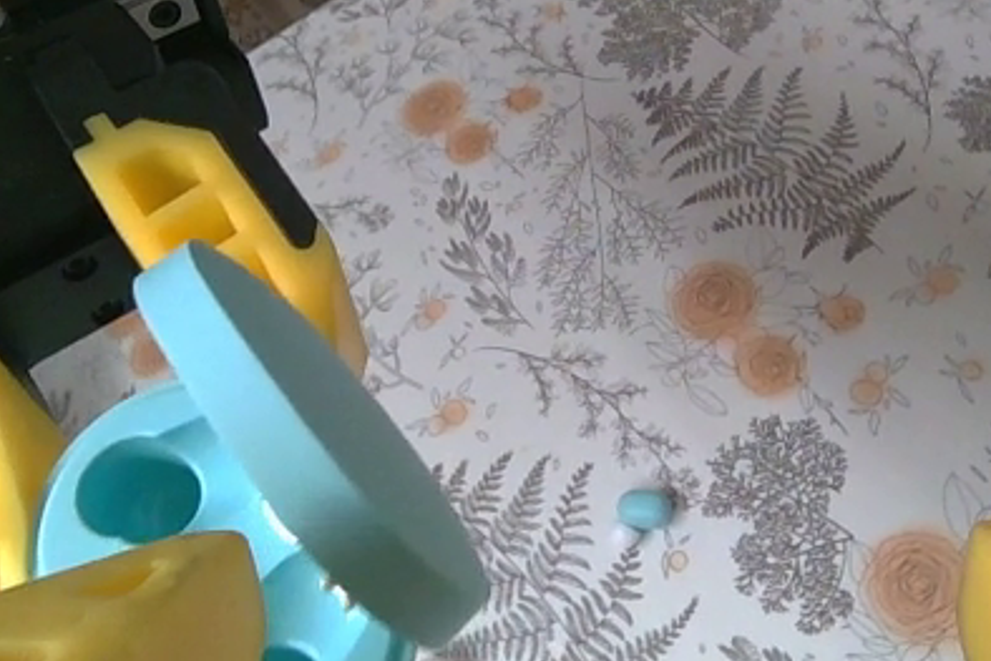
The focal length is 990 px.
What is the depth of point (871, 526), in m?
0.374
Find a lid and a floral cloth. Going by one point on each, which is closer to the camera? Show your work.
Lid: at (285, 405), depth ≈ 10.2 cm
Floral cloth: at (874, 162), depth ≈ 46.9 cm
Compare the depths: 10.2 < 46.9
Answer: lid
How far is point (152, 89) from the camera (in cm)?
16.1
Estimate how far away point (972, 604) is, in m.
0.091
